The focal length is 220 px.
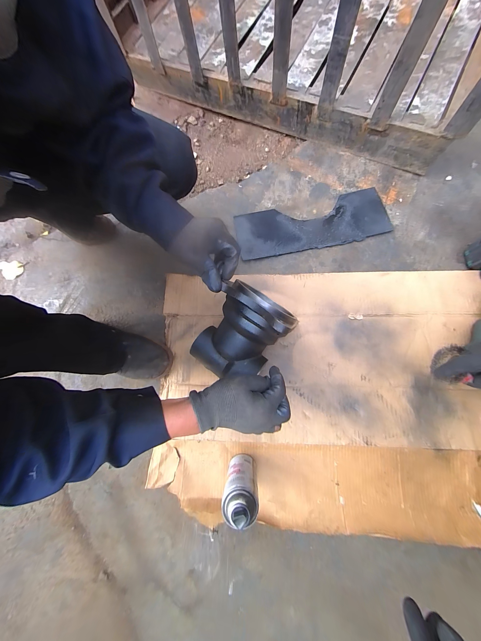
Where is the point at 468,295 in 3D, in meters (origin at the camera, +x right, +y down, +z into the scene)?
(0.547, -0.059, 0.529)

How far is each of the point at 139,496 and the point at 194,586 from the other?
20.2cm

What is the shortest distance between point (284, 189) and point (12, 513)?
1029 mm

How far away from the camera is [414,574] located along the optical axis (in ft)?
1.40

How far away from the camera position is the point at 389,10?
0.62 metres

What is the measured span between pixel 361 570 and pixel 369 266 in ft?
2.13

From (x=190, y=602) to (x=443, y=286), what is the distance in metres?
0.88

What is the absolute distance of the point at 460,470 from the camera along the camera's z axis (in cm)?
45.3

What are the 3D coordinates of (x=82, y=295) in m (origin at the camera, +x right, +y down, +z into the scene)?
(-0.431, -0.069, 0.602)

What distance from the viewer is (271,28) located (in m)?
0.63

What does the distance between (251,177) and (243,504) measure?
77.2 centimetres

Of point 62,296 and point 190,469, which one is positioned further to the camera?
point 62,296

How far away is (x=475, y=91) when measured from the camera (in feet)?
1.41

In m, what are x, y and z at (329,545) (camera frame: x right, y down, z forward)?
(0.183, 0.463, 0.453)

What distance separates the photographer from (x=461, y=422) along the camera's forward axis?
1.511ft

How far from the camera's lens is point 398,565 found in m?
0.43

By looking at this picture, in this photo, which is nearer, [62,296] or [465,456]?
[465,456]

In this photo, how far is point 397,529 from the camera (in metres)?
0.43

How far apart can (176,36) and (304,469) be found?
1.28 m

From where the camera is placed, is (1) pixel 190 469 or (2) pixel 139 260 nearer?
(1) pixel 190 469

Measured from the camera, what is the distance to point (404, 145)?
563mm
